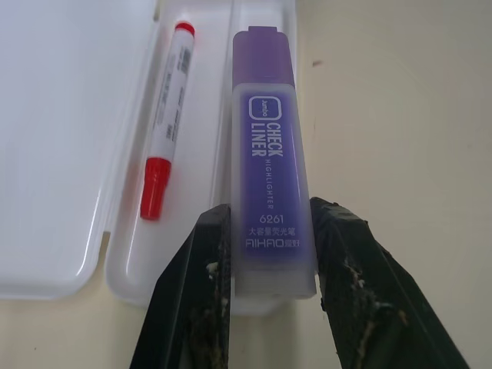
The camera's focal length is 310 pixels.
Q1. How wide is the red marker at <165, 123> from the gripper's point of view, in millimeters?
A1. 13 mm

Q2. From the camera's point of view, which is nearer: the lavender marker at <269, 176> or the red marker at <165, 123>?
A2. the lavender marker

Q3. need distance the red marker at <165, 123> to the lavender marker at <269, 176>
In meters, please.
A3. 0.103 m

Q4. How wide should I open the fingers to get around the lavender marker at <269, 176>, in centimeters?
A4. 2.3 cm

